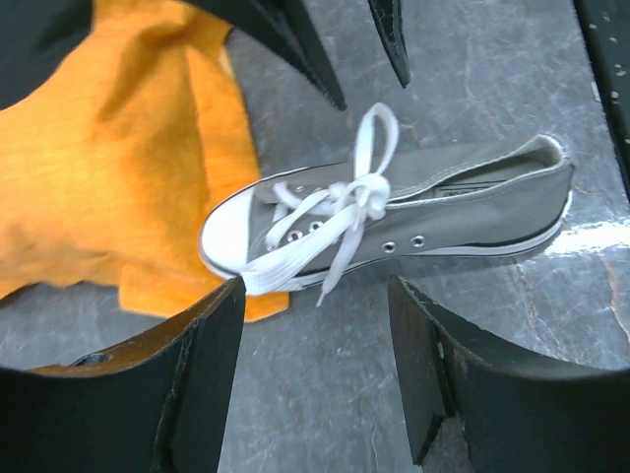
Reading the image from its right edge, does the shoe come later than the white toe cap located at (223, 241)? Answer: no
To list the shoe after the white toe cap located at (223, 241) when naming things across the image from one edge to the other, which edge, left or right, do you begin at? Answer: left
